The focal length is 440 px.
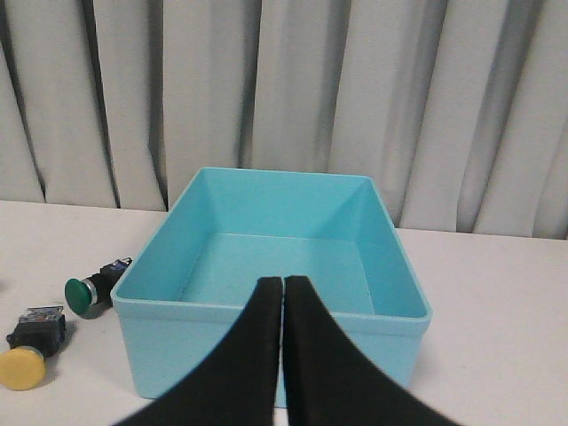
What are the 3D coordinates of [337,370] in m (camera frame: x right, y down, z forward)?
(0.009, 0.027, 0.071)

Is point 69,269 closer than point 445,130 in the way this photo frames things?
Yes

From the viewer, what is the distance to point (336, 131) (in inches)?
23.91

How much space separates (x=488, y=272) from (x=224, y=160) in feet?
1.298

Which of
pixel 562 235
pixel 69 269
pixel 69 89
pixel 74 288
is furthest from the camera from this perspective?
pixel 562 235

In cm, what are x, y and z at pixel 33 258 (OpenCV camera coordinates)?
(-31.1, 7.0, 55.2)

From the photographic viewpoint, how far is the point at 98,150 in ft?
2.205

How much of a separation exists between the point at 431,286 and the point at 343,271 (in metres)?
0.108

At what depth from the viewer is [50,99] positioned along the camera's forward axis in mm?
632

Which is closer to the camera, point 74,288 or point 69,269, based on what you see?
point 74,288

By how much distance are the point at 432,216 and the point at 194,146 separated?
374 millimetres

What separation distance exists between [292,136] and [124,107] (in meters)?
0.244

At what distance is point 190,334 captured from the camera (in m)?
0.329

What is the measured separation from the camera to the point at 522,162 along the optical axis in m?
0.607

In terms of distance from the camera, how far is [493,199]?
64.4 cm

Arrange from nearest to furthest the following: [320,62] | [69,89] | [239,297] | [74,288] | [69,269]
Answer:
[74,288]
[239,297]
[69,269]
[320,62]
[69,89]

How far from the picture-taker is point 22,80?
2.082 ft

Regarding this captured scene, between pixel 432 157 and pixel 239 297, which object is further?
pixel 432 157

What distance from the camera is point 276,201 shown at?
606 mm

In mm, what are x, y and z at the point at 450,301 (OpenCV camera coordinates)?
(198, 116, 516)

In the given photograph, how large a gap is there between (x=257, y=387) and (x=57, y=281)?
518 mm

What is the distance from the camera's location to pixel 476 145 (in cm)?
62.2

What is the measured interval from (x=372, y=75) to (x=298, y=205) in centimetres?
19.6
